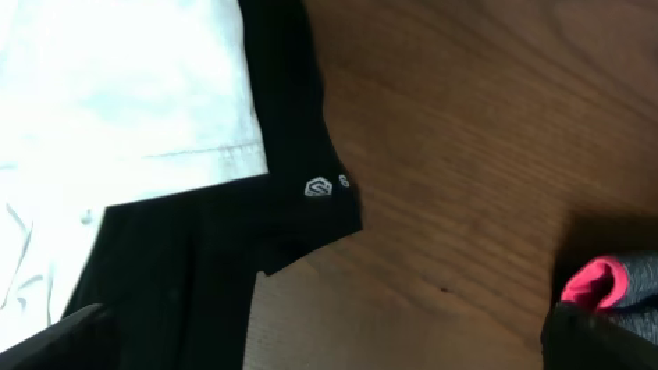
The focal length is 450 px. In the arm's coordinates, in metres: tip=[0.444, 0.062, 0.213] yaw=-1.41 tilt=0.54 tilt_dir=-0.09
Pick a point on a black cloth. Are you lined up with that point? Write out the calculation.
Black cloth: pixel (185, 245)
Going straight down, the gripper lands at: (287, 240)
Offset right in the picture ≈ -0.063 m
Offset up in the picture ≈ -0.004 m
Picture right, in the arm's axes = (cos(yaw), sin(yaw)) = (cos(-1.41), sin(-1.41)) = (0.160, -0.987)
Picture up, in the arm's axes = (-sin(yaw), cos(yaw)) = (0.987, 0.160)
Move = offset right * picture right + offset up * picture up = -0.063 * (0.160, -0.987) + (-0.004) * (0.987, 0.160) = (-0.014, 0.062) m
Goal = tip + move = (0.444, 0.062) + (-0.014, 0.062) = (0.430, 0.124) m
Length of the move = sqrt((-0.014)^2 + 0.062^2) = 0.064 m
Lined up (within 0.02 m)? 0.064 >= 0.02, so no
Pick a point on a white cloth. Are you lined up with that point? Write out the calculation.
White cloth: pixel (71, 111)
Going straight down, the gripper lands at: (287, 240)
Offset right in the picture ≈ -0.131 m
Offset up in the picture ≈ 0.078 m
Picture right, in the arm's axes = (cos(yaw), sin(yaw)) = (cos(-1.41), sin(-1.41)) = (0.160, -0.987)
Picture up, in the arm's axes = (-sin(yaw), cos(yaw)) = (0.987, 0.160)
Move = offset right * picture right + offset up * picture up = -0.131 * (0.160, -0.987) + 0.078 * (0.987, 0.160) = (0.056, 0.142) m
Goal = tip + move = (0.444, 0.062) + (0.056, 0.142) = (0.500, 0.204) m
Length of the move = sqrt(0.056^2 + 0.142^2) = 0.153 m
Lined up (within 0.02 m)? 0.153 >= 0.02, so no
